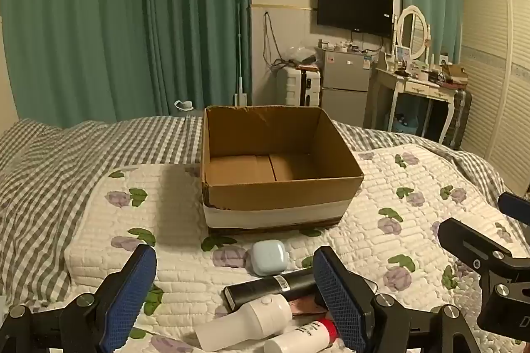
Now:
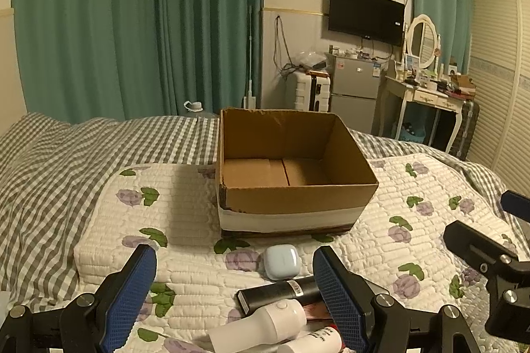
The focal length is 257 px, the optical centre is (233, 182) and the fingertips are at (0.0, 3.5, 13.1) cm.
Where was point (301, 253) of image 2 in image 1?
[288, 247]
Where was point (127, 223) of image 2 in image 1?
[116, 224]
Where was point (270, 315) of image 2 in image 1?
[255, 310]
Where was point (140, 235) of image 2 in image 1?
[128, 235]
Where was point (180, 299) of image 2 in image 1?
[168, 297]
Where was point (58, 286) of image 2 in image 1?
[51, 288]
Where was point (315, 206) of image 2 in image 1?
[302, 200]
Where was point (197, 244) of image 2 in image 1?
[184, 242]
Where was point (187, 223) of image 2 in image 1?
[175, 222]
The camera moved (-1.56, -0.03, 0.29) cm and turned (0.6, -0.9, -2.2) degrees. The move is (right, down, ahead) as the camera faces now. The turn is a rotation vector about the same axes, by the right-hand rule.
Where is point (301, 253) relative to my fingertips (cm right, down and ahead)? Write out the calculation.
Match in image 1: (288, 247)
Lens distortion: too large to triangulate
Depth ≈ 35.0 cm
Right of the camera ≈ 9.8 cm
Down from the camera ≈ 10.1 cm
From the fingertips = (right, down, depth) - fingertips = (9.8, 10.1, 35.0) - (0.0, 3.5, 13.1) = (9.8, 6.6, 21.9) cm
Between the fingers? no
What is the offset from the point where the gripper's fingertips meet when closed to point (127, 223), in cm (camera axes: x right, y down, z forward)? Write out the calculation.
Match in image 1: (116, 224)
Lens distortion: too large to triangulate
Depth ≈ 34.2 cm
Right of the camera ≈ -15.2 cm
Down from the camera ≈ 5.8 cm
From the fingertips = (right, down, depth) - fingertips = (-15.2, 5.8, 34.2) - (0.0, 3.5, 13.1) = (-15.2, 2.3, 21.1) cm
Between the fingers? no
